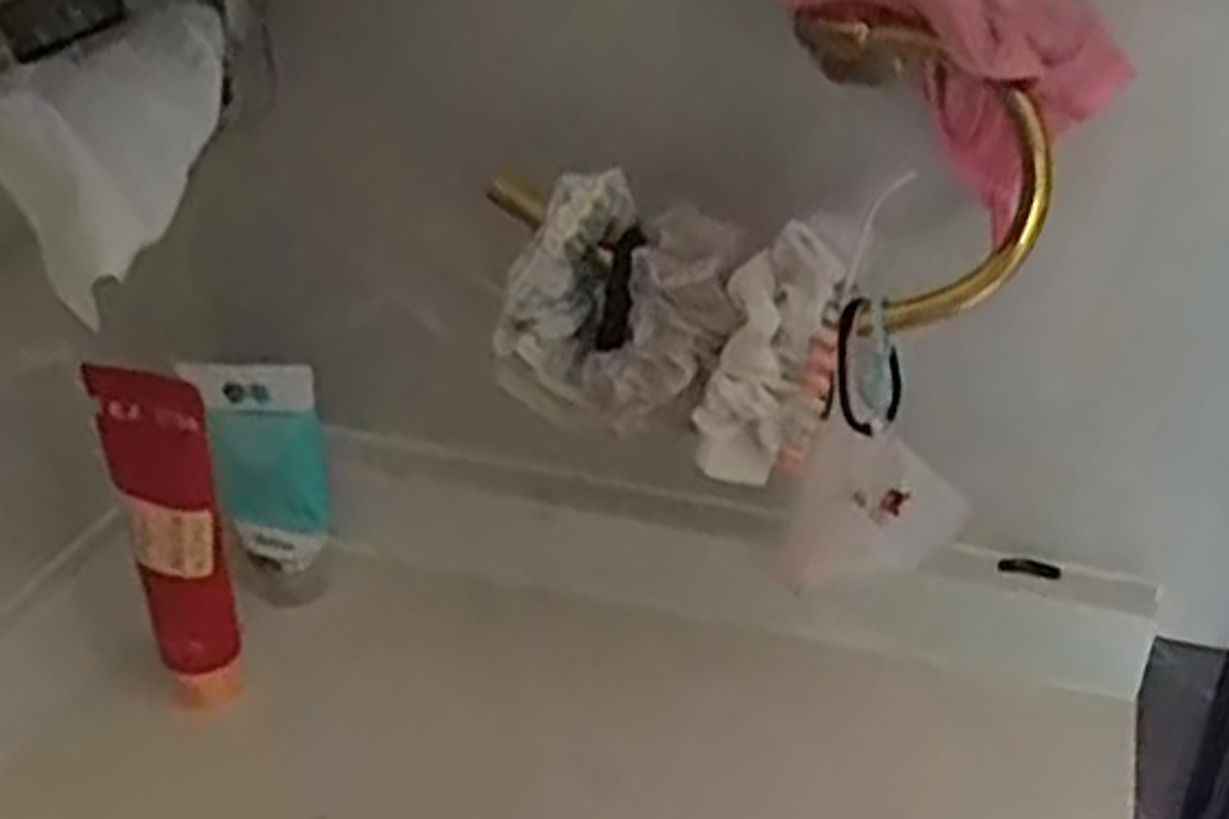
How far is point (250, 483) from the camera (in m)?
0.664
